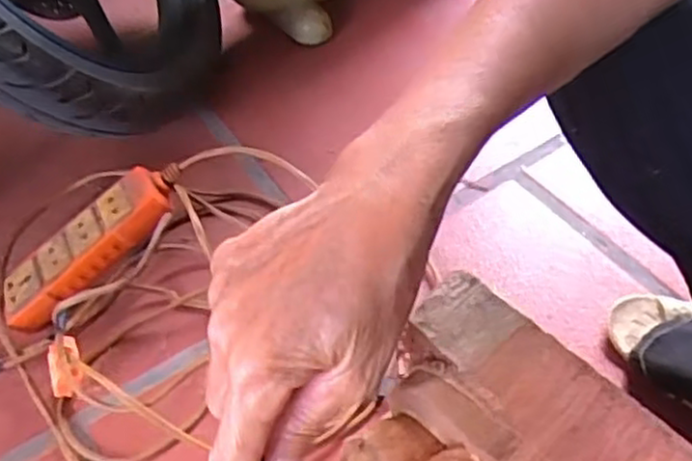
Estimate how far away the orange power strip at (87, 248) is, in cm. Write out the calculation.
Edges: (5, 318), (164, 181)
Physical size ~ 20.3 cm
Size in the image = sqrt((164 - 5)**2 + (318 - 181)**2) = 210 px
Focal length ~ 730 px
Depth = focal length * physical size / size in the image = 730 * 20.3 / 210 = 70.6 cm
